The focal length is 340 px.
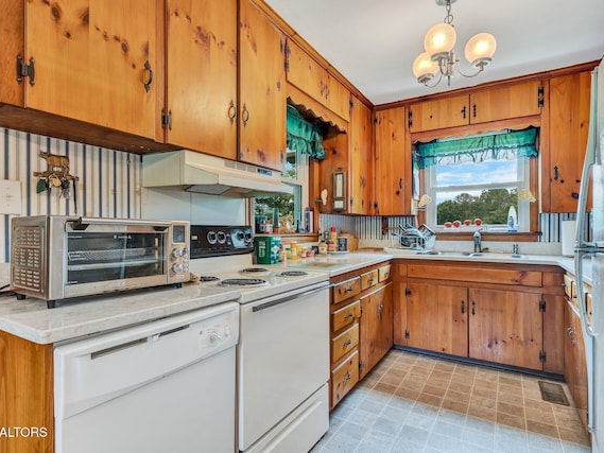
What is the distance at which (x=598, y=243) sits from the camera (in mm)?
1152

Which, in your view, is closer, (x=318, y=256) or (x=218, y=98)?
(x=218, y=98)

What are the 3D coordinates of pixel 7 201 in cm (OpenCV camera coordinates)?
(-106, -9, 121)

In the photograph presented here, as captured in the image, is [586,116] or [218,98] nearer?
[218,98]

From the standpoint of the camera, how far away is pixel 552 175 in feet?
9.67

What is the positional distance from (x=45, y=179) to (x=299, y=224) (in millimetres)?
2013

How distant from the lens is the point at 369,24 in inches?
86.9

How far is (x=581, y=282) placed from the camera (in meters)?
1.41

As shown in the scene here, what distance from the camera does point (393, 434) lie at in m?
1.94

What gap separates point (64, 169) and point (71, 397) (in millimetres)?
943

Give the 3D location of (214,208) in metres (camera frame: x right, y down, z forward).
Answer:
(-0.53, -0.11, 2.09)

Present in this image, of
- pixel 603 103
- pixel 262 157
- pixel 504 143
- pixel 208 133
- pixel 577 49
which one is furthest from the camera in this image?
pixel 504 143

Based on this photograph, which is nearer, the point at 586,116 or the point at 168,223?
the point at 168,223

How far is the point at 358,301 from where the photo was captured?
2405mm

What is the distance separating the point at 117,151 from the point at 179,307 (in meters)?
0.90

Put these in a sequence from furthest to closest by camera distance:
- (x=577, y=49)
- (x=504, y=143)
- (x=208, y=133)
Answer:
(x=504, y=143), (x=577, y=49), (x=208, y=133)

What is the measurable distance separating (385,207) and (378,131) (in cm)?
82

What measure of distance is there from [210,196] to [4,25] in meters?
1.20

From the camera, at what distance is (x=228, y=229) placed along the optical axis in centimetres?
214

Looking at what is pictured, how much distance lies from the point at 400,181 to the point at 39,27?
3.13 m

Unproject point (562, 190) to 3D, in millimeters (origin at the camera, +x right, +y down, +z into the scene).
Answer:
(2143, -298, 2915)

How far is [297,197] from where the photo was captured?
10.1 ft

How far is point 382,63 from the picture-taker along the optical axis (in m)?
2.74
